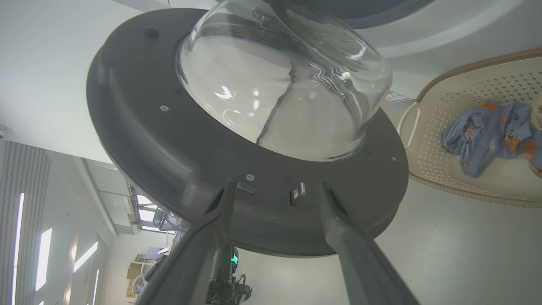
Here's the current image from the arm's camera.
> In terms of distance to the camera, which is greater: pixel (353, 15) or pixel (407, 204)?
Pixel (407, 204)
> Figure out the depth difference between pixel (452, 177) and the closer pixel (484, 32)
7.1 inches
> Using depth, how far is pixel (353, 15) from pixel (484, 32)?
8.2 inches
> What's the z-distance of pixel (424, 95) from the camera?
18.0 inches
